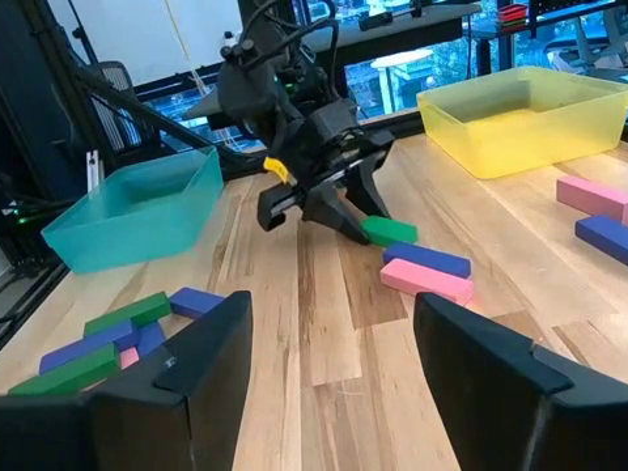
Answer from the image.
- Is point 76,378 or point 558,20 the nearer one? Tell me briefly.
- It's point 76,378.
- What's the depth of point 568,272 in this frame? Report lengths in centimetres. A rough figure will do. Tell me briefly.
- I'd say 33 centimetres.
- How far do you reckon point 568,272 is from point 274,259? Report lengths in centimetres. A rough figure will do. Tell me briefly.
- ~27 centimetres
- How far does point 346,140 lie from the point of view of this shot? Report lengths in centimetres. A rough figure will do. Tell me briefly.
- About 46 centimetres.
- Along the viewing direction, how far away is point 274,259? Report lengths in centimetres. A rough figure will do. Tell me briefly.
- It's about 46 centimetres away.
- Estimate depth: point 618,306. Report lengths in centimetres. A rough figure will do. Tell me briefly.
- It's about 29 centimetres away.
